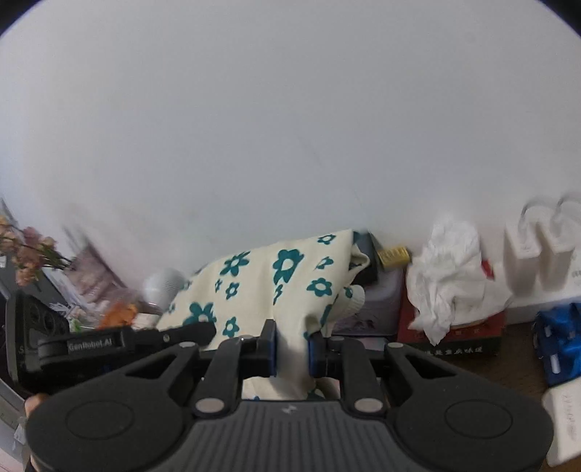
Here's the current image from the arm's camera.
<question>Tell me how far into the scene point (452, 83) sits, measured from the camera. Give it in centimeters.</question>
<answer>It's roughly 15.6 centimeters from the lens.</answer>
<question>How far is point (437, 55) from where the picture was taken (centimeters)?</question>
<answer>14.4 centimeters from the camera.</answer>
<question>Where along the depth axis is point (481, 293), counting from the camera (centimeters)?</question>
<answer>It's about 18.2 centimeters away.</answer>
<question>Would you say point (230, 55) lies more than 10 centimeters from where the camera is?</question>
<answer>yes</answer>
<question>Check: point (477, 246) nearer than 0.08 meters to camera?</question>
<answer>no</answer>
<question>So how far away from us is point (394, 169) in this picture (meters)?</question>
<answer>About 0.236 meters from the camera.</answer>
